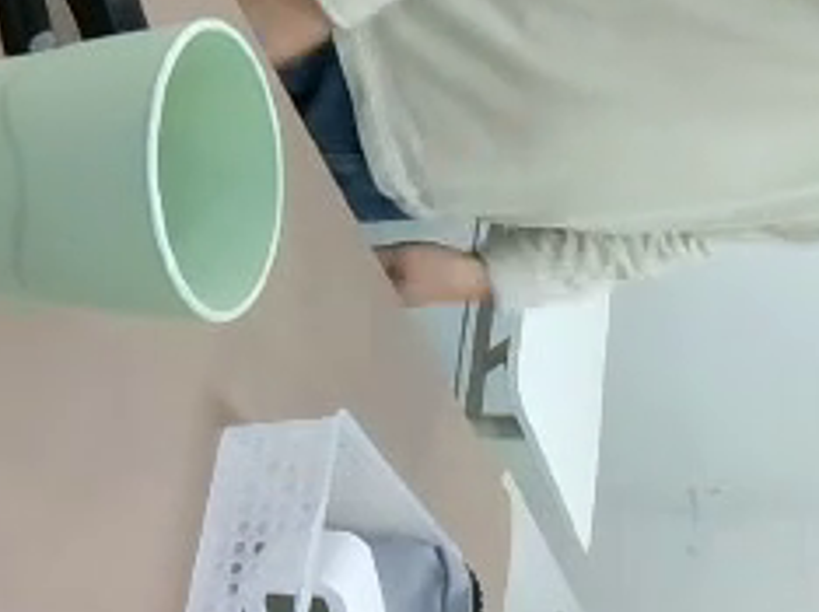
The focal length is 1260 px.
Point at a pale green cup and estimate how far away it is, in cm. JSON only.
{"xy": [103, 173], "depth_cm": 32.6}
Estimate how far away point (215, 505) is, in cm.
69.4
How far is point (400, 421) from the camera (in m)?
1.03
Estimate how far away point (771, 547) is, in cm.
405.0
